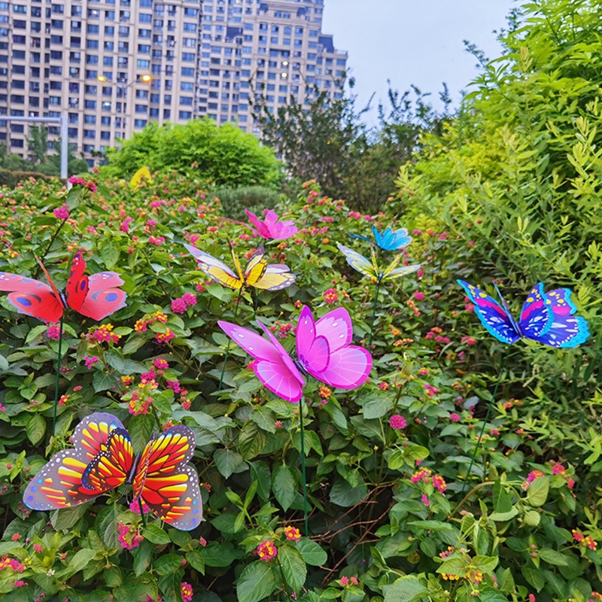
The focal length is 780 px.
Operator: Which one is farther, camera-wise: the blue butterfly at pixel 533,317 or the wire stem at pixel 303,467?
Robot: That would be the blue butterfly.
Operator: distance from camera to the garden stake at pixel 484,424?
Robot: Looks like 1321 mm.
